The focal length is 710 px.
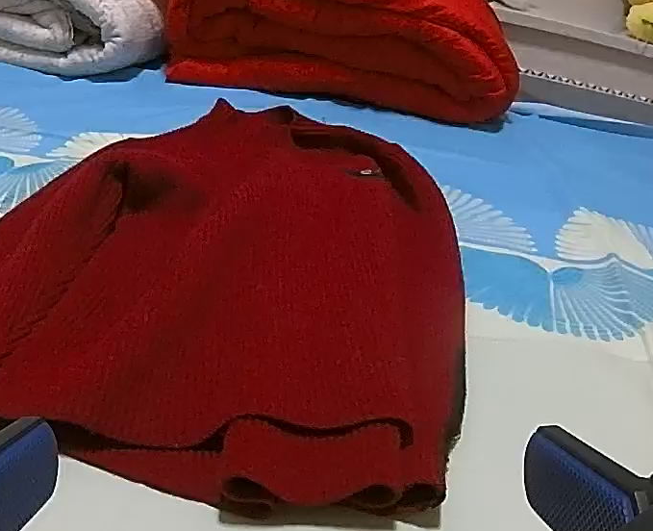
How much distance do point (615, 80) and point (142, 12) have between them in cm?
107.3

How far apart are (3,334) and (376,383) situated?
26.5cm

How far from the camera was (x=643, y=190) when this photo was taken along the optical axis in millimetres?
1012

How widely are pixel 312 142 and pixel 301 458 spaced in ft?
1.80

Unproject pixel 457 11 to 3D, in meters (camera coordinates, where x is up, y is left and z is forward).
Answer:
(0.399, -0.209, 1.082)

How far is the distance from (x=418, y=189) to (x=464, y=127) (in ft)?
1.47

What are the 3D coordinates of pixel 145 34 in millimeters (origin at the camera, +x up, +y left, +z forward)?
(390, 301, 1150)

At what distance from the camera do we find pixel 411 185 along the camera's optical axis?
2.539 ft

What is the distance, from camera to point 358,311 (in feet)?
1.75

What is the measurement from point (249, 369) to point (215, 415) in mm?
44

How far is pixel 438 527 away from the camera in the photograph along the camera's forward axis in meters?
0.41

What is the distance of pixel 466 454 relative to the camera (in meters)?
0.47

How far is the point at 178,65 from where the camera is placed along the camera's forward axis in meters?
1.17

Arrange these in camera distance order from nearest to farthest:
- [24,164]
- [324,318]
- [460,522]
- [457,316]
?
[460,522], [324,318], [457,316], [24,164]

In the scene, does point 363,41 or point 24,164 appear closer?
point 24,164

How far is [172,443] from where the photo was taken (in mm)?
421

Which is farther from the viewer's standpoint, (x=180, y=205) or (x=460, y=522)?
(x=180, y=205)

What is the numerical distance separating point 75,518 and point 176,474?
6.6 centimetres

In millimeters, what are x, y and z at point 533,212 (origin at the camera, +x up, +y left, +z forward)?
(66, -259, 879)

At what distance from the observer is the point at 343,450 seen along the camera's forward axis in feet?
1.37

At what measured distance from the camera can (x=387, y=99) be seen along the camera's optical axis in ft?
3.83

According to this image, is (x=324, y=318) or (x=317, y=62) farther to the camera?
(x=317, y=62)

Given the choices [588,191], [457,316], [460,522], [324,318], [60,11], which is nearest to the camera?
[460,522]
